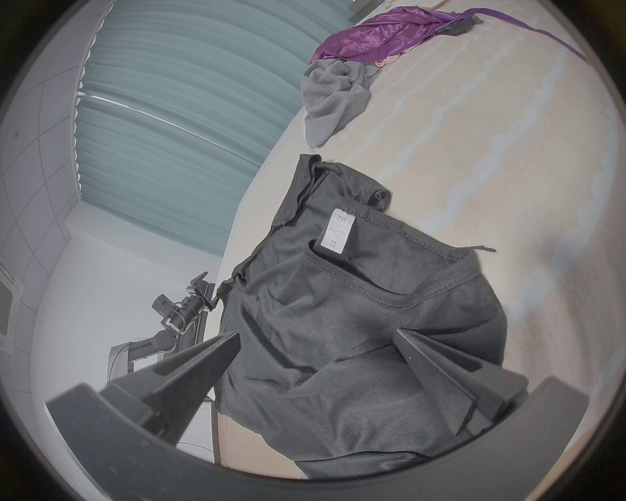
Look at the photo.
Point (187, 257) — depth (metres)? Number only.
Answer:
2.11
Report the depth value at point (252, 159). Report lengths in metres. Number only.
Answer:
1.47
Identify whichever of point (318, 255) and point (198, 268) lies farther from the camera.
Answer:
point (198, 268)
Tell me the distance from the camera to point (374, 283). Report lengths in metres. Number only.
Answer:
0.13
